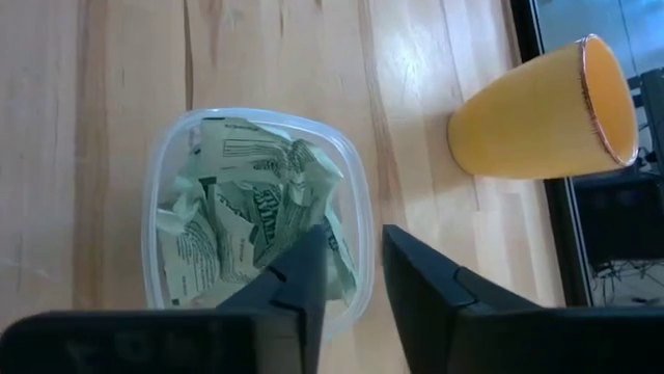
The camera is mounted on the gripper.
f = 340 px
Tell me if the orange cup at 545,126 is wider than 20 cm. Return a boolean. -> false
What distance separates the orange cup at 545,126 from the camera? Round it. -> Estimated at 0.21 m.
